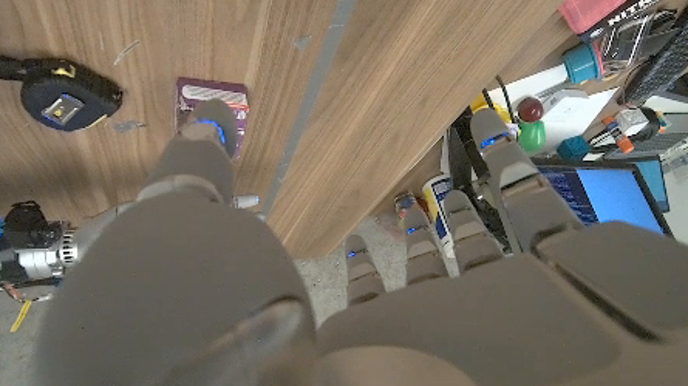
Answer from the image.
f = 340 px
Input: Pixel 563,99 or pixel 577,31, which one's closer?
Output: Pixel 577,31 is closer.
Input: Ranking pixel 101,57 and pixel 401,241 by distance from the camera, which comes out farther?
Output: Pixel 401,241 is the farther one.
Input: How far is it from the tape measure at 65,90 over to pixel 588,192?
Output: I get 100.4 centimetres.
